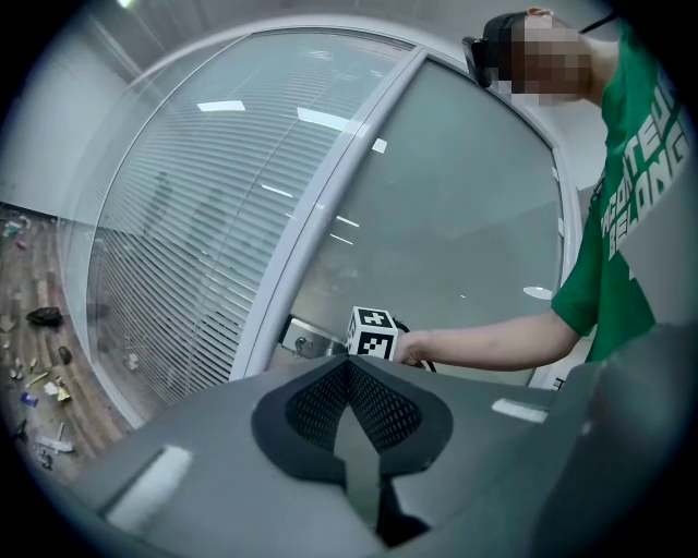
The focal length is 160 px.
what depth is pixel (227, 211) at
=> 319 mm
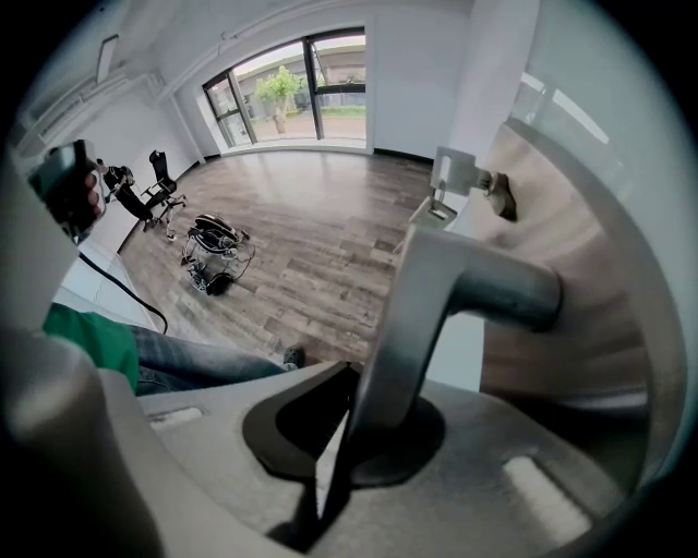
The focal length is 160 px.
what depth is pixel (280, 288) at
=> 1169 mm
